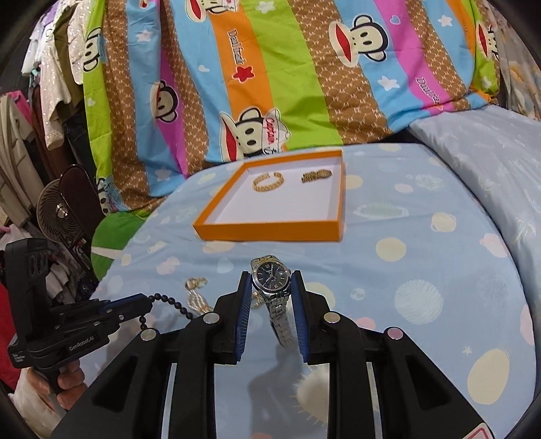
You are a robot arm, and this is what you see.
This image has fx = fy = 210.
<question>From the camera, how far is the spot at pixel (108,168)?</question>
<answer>518 millimeters.</answer>
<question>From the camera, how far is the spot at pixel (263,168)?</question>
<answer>427 millimeters.</answer>
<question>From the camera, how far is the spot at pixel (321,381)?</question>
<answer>127 millimeters.</answer>
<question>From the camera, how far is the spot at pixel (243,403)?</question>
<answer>126 millimeters.</answer>
